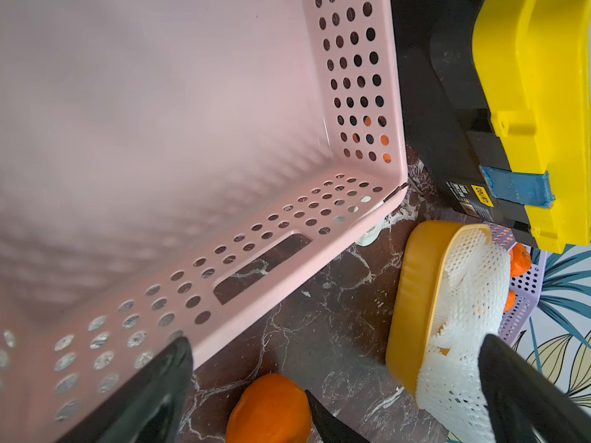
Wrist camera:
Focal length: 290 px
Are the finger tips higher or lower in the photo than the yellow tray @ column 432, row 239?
Lower.
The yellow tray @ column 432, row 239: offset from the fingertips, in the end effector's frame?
Right: 12.8 cm; down: 14.5 cm; forward: 24.7 cm.
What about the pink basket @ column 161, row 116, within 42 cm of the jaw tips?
Yes.
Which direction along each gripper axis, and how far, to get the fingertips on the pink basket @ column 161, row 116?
Left: 11.1 cm; up: 4.0 cm; forward: 12.1 cm.
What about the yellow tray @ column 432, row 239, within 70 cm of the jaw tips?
Yes.
